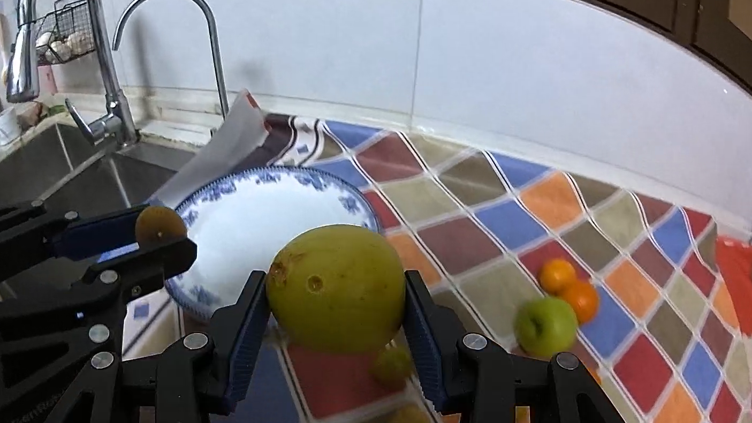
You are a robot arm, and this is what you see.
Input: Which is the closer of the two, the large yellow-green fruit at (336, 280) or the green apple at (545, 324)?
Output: The large yellow-green fruit is closer to the camera.
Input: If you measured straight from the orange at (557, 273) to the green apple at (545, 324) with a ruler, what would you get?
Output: Somewhere around 73 millimeters.
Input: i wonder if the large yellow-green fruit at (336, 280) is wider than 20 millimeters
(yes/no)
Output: Yes
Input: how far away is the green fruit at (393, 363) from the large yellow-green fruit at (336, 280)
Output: Looks like 133 millimeters.
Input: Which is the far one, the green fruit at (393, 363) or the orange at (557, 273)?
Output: The orange is further away.
